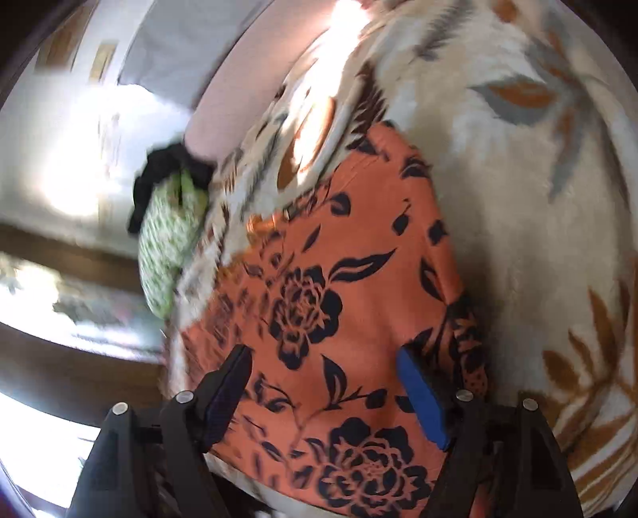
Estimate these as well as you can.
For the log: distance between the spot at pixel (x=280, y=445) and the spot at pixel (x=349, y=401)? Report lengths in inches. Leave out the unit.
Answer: 3.5
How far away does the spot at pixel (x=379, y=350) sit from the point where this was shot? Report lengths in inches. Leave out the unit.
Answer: 4.7
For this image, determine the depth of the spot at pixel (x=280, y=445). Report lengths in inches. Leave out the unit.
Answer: 6.4
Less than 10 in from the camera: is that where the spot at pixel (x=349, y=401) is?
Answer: Yes
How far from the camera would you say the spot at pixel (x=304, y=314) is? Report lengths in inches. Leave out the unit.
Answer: 6.5
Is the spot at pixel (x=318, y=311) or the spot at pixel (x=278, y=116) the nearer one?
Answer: spot at pixel (x=318, y=311)
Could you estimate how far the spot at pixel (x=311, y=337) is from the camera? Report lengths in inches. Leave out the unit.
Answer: 6.2
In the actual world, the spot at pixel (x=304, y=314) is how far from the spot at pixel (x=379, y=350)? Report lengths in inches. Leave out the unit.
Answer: 2.5
